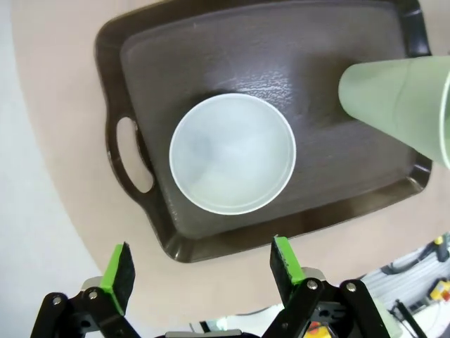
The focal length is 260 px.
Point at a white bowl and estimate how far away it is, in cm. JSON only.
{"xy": [232, 152], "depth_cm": 26.7}
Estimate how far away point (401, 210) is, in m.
0.335
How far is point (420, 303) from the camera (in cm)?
69.0
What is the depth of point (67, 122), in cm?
25.8
